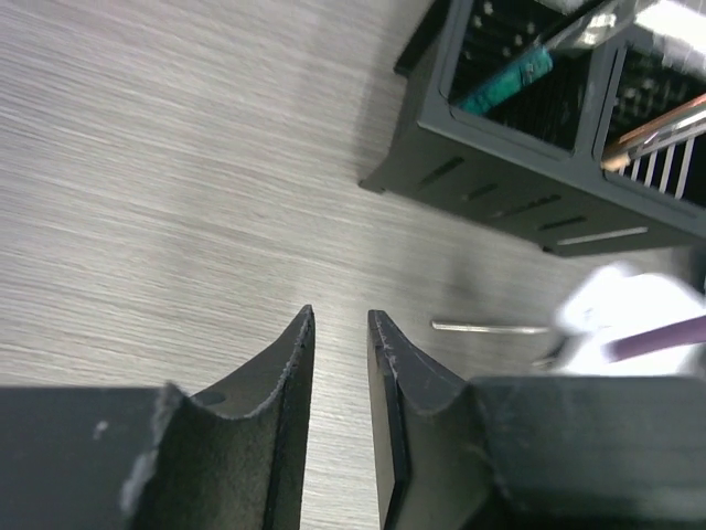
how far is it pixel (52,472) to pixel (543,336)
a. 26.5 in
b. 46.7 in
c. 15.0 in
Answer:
c
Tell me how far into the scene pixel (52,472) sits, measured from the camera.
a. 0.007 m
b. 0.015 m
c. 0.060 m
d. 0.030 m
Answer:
d
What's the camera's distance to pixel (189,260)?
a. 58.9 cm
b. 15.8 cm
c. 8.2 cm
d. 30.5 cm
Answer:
d
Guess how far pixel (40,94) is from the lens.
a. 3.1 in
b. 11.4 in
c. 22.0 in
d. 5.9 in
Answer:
b
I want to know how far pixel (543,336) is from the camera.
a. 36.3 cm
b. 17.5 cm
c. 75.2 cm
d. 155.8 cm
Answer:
a
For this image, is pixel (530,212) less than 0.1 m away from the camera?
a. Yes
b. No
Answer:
b
